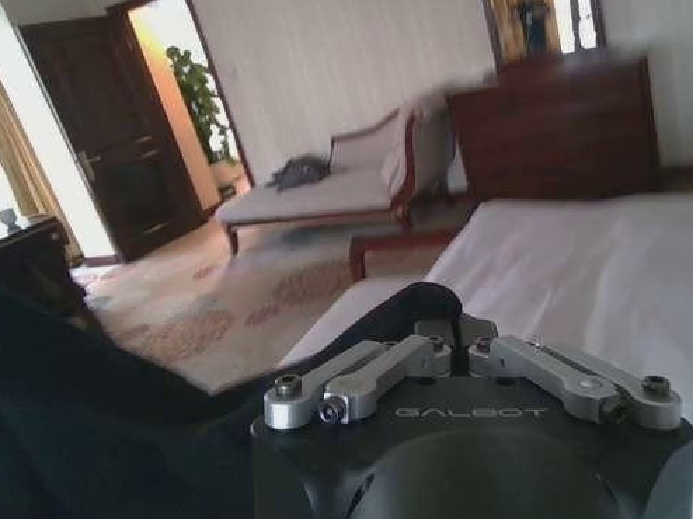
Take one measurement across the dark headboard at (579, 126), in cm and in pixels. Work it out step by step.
Physical size ≈ 111.4 cm
Opposite edges: (457, 141), (652, 118)
Apparent size = √((652 − 457)² + (141 − 118)²) = 196 px
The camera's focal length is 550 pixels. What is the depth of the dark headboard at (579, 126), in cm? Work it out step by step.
Depth = focal length × physical size / apparent size = 550 × 111.4 / 196 = 312.6 cm
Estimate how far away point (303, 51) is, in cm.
406.4
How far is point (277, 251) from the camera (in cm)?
394.8
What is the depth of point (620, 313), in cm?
113.8
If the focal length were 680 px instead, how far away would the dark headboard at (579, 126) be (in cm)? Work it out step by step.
Depth = focal length × physical size / apparent size = 680 × 111.4 / 196 = 386.5 cm
